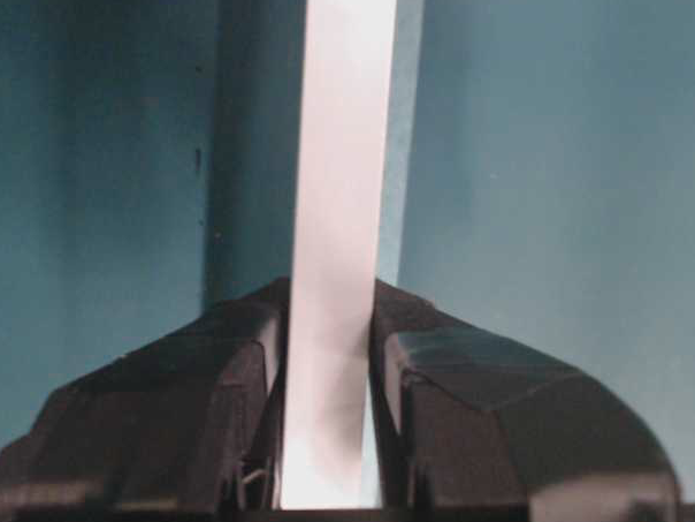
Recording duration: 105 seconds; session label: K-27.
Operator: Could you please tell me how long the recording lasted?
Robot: The recording lasted 105 seconds.
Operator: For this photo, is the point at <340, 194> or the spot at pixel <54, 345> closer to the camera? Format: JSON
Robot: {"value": "point at <340, 194>"}
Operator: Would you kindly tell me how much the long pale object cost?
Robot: I'm sorry, but I can't tell its price from the photo.
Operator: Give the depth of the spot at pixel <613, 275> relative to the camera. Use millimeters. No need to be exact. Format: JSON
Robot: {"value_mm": 220}
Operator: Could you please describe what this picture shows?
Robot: It is a slightly blurry close-up of a long, pale pinkish-white strip running between two dark gripper fingers, against a teal background.
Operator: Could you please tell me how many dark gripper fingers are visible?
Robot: There are two dark gripper fingers visible.
